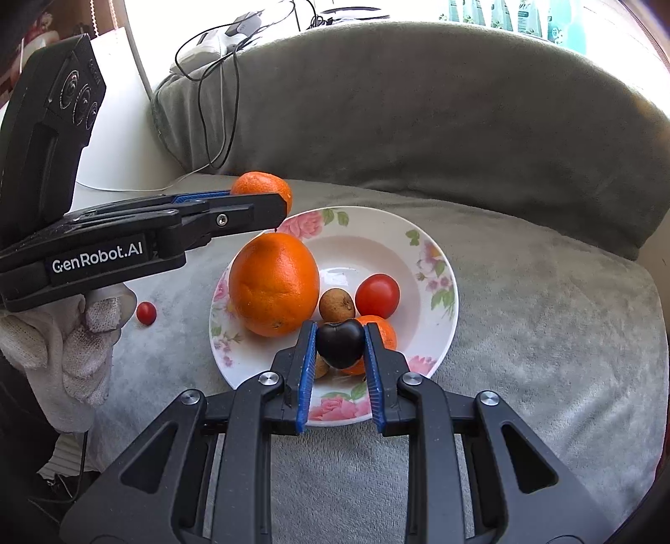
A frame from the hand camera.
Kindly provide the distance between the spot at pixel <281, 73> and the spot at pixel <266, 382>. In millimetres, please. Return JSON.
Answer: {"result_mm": 305}
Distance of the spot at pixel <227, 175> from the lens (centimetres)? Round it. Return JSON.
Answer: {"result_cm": 41}
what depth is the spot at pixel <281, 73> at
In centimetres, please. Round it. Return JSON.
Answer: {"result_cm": 23}
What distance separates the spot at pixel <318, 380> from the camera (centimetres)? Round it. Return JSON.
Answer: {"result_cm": 15}
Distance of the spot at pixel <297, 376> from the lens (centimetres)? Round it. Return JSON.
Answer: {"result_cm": 8}
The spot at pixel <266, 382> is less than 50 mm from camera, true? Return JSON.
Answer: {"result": false}
